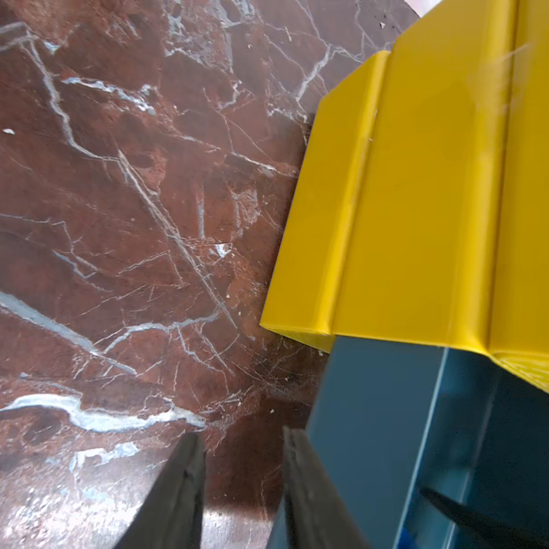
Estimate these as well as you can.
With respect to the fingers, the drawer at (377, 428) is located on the right.
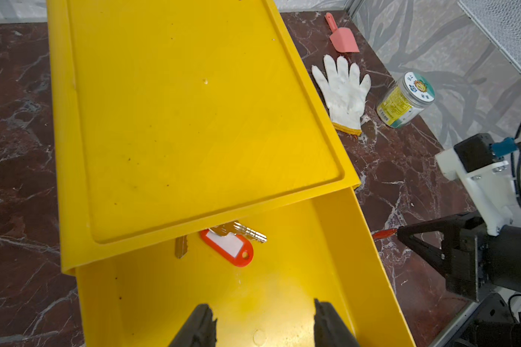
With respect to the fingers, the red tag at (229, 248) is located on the left.
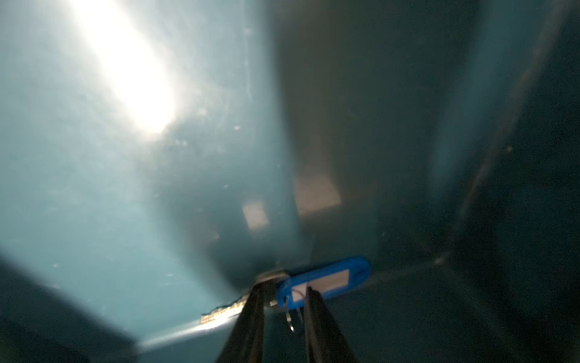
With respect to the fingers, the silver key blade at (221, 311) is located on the left.
